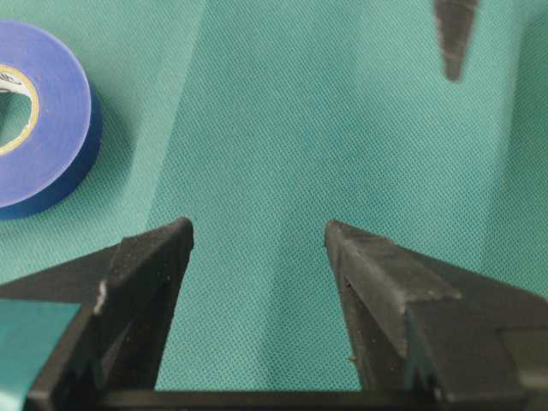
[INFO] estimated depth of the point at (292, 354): 207 mm
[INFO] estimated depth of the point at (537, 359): 79 mm
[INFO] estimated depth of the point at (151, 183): 220 mm
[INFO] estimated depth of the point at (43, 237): 213 mm
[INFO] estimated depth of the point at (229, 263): 214 mm
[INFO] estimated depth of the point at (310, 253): 216 mm
